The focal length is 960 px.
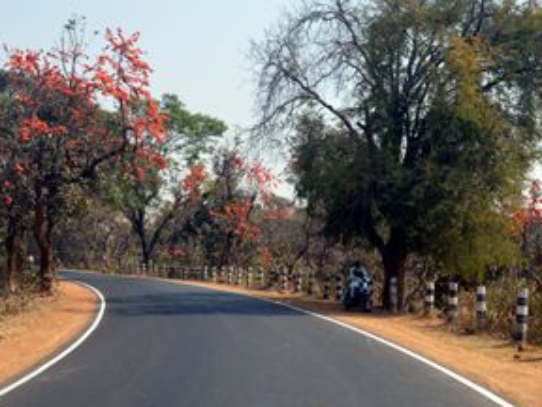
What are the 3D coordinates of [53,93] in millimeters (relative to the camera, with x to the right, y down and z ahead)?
(-7240, -3661, 31813)

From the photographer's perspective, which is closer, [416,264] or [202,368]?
[202,368]

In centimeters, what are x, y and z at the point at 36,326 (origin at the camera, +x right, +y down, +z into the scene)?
(-547, 288, 2203)

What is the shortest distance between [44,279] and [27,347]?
16.9 meters

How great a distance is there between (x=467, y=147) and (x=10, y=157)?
14.4m

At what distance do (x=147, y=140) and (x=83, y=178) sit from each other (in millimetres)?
2619

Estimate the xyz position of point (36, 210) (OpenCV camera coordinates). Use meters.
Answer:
(-8.08, 0.22, 32.72)

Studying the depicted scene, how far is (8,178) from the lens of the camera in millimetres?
30753

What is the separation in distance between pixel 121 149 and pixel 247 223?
2705 cm

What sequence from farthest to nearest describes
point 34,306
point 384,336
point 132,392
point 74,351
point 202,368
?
1. point 34,306
2. point 384,336
3. point 74,351
4. point 202,368
5. point 132,392

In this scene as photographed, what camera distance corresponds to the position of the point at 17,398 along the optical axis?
1121 cm

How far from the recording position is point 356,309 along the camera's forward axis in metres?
28.4

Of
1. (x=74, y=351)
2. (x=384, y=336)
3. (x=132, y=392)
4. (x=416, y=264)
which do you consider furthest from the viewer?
(x=416, y=264)

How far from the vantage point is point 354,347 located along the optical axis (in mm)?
16742

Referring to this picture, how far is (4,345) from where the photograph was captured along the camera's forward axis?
18.0m

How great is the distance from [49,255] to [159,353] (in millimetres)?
20130

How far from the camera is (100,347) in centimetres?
1675

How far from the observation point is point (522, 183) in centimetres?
2955

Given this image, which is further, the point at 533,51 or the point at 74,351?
the point at 533,51

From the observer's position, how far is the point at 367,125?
1186 inches

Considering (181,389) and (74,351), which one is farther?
(74,351)

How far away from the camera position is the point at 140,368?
44.4ft

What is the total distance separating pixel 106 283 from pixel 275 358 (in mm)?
31496
